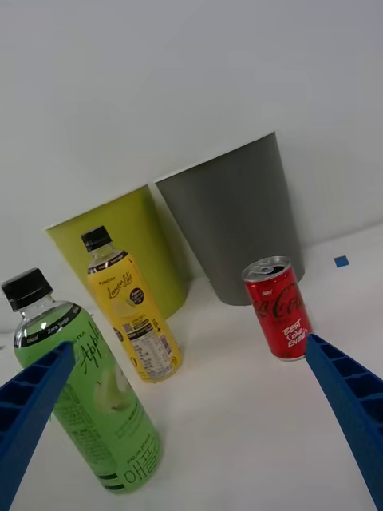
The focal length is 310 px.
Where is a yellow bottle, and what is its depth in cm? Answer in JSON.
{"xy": [116, 283], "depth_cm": 36.1}
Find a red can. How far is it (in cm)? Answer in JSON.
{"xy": [274, 291], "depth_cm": 31.4}
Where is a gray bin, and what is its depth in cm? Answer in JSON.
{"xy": [229, 213], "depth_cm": 43.3}
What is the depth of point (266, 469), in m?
0.244
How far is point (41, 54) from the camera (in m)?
0.562
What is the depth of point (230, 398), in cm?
32.5
